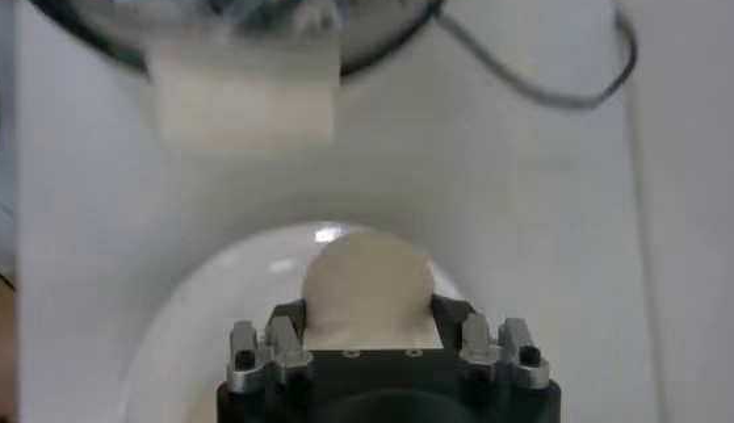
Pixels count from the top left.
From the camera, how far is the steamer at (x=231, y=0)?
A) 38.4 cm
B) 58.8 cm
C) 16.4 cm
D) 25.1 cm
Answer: C)
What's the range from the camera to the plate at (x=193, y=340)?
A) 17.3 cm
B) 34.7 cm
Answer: B)
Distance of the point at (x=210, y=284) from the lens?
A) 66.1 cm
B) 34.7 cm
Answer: B)
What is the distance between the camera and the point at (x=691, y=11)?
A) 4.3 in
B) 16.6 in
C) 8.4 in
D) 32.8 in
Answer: B)
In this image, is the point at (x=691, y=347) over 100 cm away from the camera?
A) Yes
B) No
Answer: B)
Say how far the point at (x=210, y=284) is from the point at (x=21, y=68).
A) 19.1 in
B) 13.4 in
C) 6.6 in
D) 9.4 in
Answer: D)
